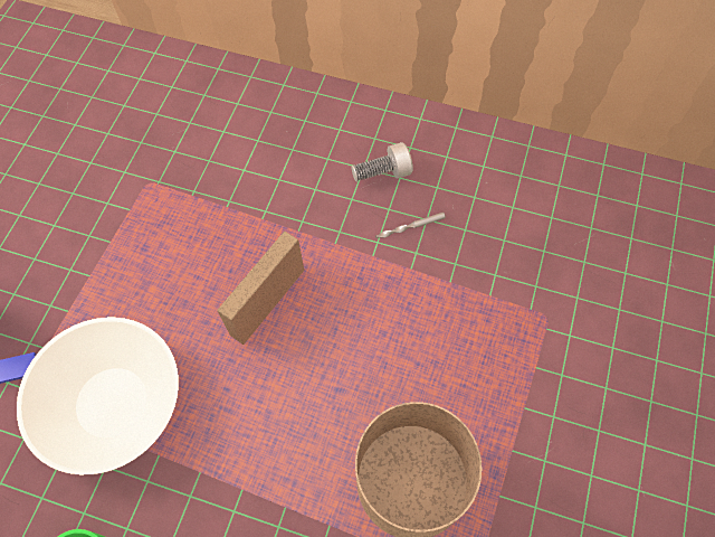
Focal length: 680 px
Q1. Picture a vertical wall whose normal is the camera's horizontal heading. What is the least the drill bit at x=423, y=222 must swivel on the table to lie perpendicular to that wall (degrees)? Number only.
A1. 72

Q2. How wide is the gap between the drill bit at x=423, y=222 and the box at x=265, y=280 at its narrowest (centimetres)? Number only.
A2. 8.8

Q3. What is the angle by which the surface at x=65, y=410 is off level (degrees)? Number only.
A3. 42

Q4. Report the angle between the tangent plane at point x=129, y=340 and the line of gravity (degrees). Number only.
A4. 44

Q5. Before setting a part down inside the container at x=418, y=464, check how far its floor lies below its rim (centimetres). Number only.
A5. 8.4

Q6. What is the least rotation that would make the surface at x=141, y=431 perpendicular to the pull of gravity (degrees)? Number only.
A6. 44

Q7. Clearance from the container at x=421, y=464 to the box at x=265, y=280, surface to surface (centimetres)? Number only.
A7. 16.5

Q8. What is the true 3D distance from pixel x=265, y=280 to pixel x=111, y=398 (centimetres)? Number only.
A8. 19.8

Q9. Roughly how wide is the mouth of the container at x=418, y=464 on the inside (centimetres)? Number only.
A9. 10.2

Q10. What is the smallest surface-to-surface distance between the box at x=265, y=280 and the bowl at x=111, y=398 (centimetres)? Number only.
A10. 5.7

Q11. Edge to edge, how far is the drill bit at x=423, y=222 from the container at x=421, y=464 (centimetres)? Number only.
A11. 20.8

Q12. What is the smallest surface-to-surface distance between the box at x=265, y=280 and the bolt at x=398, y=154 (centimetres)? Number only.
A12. 11.8

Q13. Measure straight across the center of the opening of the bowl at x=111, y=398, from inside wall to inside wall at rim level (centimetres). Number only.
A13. 14.3

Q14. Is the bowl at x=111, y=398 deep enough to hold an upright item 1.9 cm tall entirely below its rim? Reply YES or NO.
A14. YES.

